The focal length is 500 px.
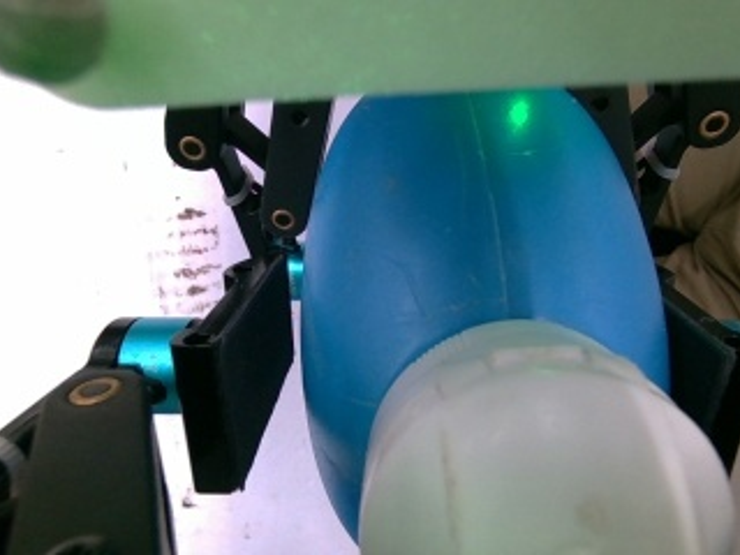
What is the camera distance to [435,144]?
7.6 cm

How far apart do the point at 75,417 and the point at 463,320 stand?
51 mm

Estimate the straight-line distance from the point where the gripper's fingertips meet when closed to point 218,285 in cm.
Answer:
21.6

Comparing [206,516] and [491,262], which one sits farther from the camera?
[206,516]

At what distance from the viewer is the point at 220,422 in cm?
7.8

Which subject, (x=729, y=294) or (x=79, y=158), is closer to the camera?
(x=79, y=158)

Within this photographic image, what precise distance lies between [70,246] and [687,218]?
48.0 cm

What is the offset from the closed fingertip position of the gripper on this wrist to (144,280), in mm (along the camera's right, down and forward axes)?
(-150, -4, 192)

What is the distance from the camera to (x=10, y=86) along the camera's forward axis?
29.9 cm

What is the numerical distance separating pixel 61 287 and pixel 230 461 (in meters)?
0.280

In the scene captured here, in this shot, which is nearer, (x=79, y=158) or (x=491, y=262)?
(x=491, y=262)

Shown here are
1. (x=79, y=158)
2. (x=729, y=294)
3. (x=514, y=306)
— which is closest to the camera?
(x=514, y=306)

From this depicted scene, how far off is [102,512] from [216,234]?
0.261 meters

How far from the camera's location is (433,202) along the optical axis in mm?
74

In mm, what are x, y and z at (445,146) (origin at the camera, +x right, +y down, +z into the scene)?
(11, -20, 75)

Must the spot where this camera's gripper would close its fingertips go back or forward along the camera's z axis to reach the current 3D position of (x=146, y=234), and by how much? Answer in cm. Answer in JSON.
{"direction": "forward", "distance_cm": 18.9}

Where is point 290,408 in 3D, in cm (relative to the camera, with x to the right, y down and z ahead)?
(-4.7, 7.9, 30.5)

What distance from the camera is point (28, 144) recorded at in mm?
301

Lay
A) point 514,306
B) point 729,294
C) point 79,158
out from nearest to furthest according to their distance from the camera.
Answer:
1. point 514,306
2. point 79,158
3. point 729,294

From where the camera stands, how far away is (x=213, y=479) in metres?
0.081

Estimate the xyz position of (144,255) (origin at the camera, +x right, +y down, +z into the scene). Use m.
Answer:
(-0.133, -0.013, 0.302)

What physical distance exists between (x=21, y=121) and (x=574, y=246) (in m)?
0.338

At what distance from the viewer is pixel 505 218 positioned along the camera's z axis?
0.071 metres

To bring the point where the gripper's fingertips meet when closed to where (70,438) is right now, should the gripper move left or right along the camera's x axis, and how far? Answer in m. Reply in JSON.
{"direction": "left", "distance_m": 0.052}

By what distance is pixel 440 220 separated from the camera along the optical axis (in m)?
0.073

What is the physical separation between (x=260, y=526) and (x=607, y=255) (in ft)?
0.998

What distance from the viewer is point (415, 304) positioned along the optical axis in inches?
2.76
